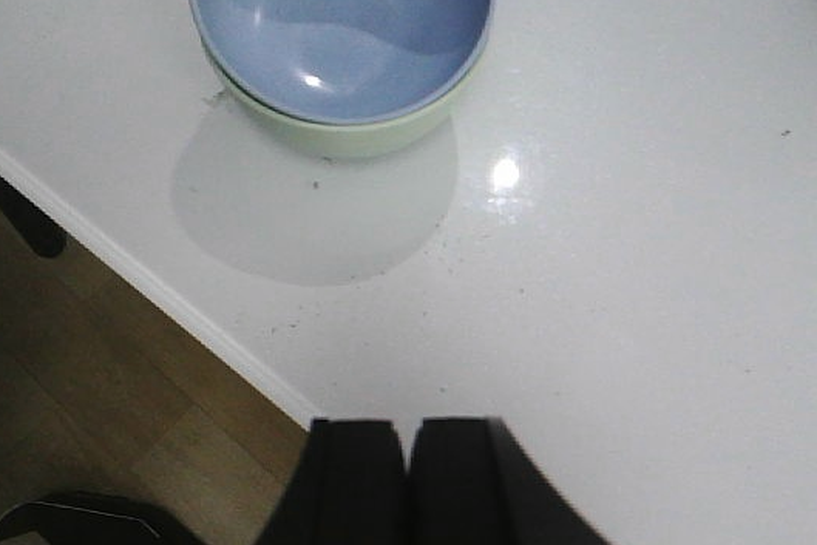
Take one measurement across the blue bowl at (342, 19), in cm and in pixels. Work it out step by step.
Real span: about 12.8 cm
Edges: (195, 21), (488, 21)
Span in pixels = 488 - 195 = 293 px
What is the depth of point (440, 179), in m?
0.381
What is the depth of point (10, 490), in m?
1.087
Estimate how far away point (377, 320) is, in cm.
34.9
